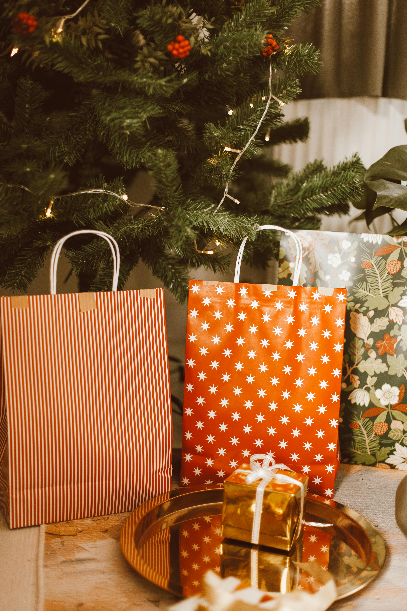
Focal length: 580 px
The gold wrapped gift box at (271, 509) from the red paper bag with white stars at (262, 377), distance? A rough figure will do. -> Somewhere around 7 inches.
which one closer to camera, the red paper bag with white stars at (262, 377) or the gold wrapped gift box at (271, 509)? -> The gold wrapped gift box is closer.
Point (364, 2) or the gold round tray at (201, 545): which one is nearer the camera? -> The gold round tray at (201, 545) is nearer.
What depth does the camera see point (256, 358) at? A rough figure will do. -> The camera is 30 inches from point (256, 358).
